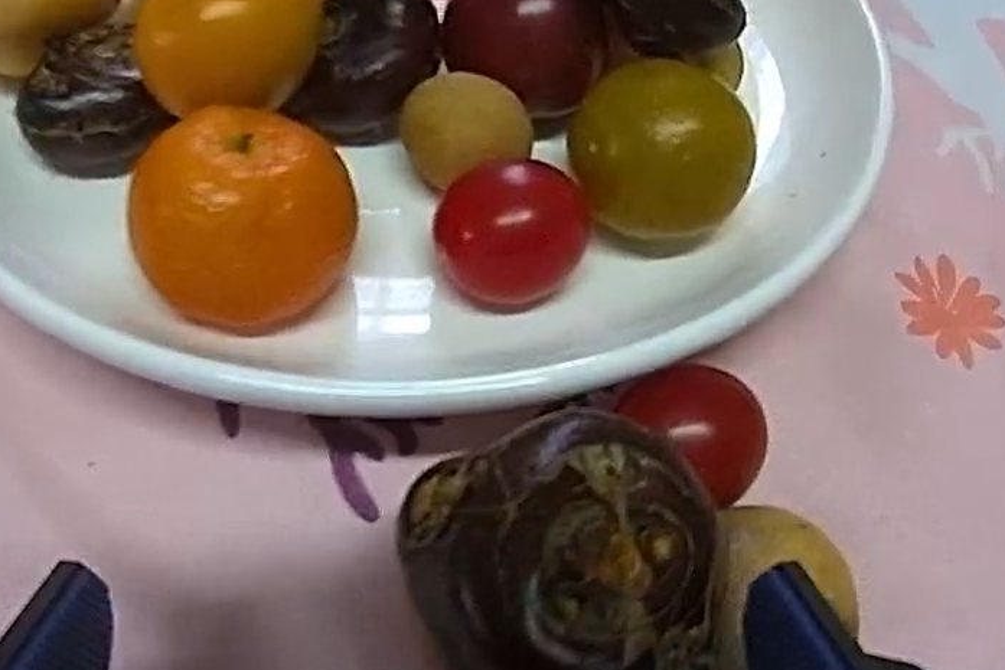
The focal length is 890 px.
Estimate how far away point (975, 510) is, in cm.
16.9
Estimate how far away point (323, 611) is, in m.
0.156
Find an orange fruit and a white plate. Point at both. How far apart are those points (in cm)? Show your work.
Orange fruit: pixel (244, 208), depth ≈ 15.6 cm
White plate: pixel (395, 339), depth ≈ 17.8 cm
Offset in the image plane ≈ 3.6 cm
Depth offset = 17.8 - 15.6 = 2.2 cm
Distance = sqrt(offset in the image plane^2 + depth offset^2) = sqrt(3.6^2 + 2.2^2) = 4.2 cm
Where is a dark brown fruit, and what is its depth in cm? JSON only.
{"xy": [564, 554], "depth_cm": 11.0}
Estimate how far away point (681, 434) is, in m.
0.152
